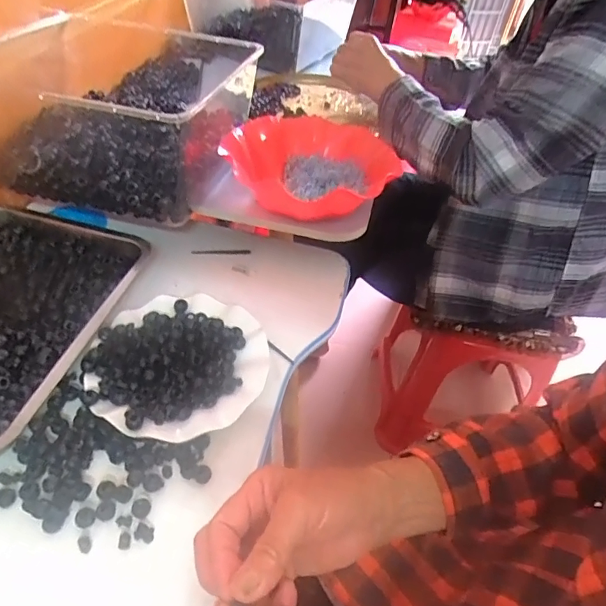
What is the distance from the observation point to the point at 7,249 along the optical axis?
55.7cm

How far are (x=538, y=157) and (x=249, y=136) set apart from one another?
14.52 inches

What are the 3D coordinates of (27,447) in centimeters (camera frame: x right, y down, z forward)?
(-25.4, 13.3, 42.9)

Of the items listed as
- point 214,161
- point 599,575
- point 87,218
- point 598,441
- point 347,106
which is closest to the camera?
point 599,575

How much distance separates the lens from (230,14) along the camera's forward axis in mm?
1006

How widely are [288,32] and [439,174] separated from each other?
493mm

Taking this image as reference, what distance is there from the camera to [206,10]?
38.60 inches

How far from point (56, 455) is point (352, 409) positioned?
0.894 meters

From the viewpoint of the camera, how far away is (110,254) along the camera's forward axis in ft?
1.927

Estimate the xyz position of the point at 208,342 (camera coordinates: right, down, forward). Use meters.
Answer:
(-0.101, 0.042, 0.499)

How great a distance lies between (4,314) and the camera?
1.695 ft

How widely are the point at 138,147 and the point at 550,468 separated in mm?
598

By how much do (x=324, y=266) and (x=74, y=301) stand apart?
0.317m

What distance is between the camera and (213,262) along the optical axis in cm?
62.8

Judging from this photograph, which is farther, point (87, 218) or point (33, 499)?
point (87, 218)

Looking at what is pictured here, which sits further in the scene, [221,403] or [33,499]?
[221,403]

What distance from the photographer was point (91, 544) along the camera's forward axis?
38.2 centimetres

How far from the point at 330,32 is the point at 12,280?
35.67 inches

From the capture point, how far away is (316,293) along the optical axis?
624 millimetres

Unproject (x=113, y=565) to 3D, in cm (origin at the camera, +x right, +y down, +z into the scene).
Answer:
(-15.1, 21.0, 37.3)

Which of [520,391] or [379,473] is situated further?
[520,391]

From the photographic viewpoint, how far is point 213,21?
3.287ft

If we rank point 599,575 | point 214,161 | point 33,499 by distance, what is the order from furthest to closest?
point 214,161, point 33,499, point 599,575
